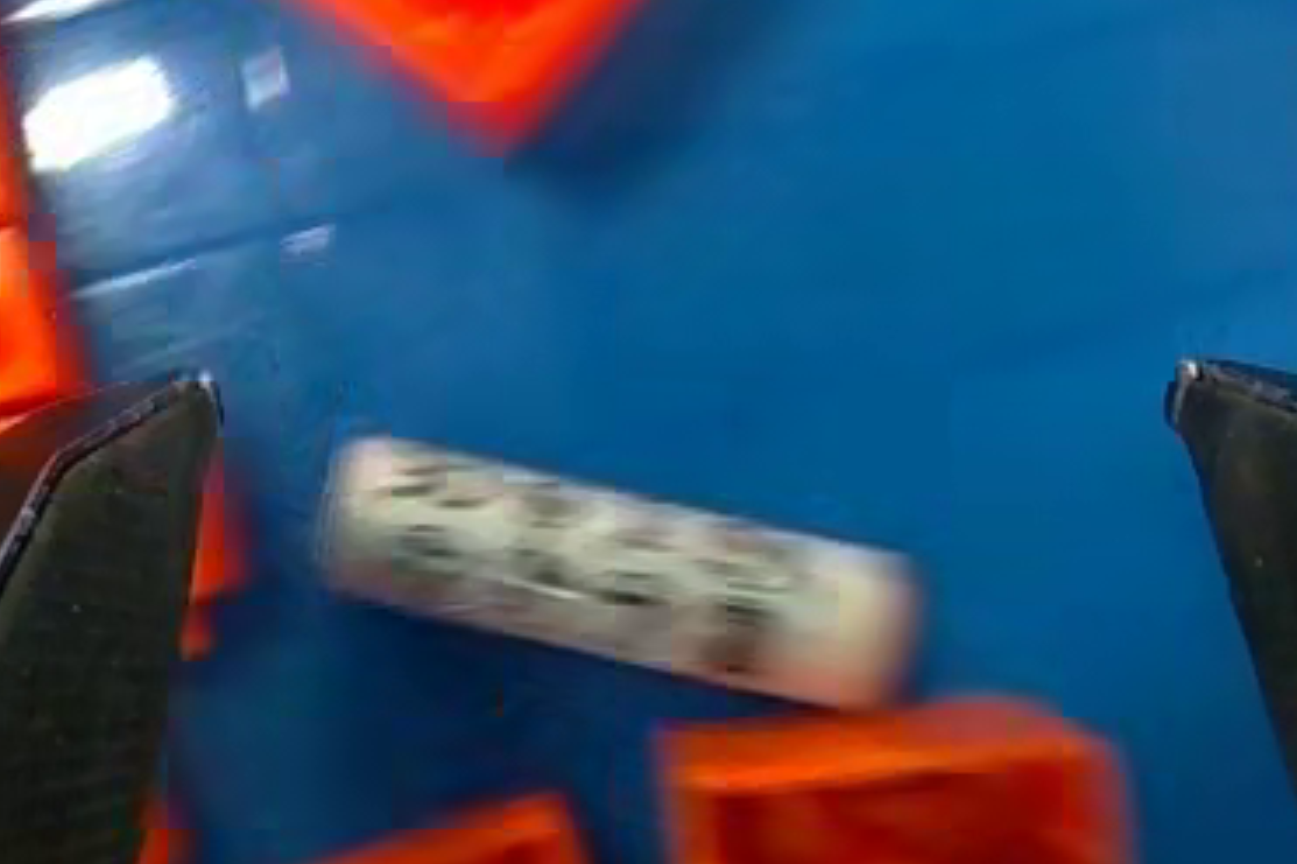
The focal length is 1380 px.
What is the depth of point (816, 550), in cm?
11.2
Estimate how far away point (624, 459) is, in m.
0.122
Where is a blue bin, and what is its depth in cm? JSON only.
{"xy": [1144, 8], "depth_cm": 12.9}
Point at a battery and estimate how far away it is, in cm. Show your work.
Location: (452, 536)
Endpoints: (327, 508), (910, 643)
Apparent size = √((910 − 327)² + (643 − 508)²) = 598 px
Real size ≈ 4.9 cm
Depth = focal length × real size ÷ apparent size = 1380 × 4.9 ÷ 598 = 11.3 cm
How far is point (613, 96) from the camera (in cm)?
12.6
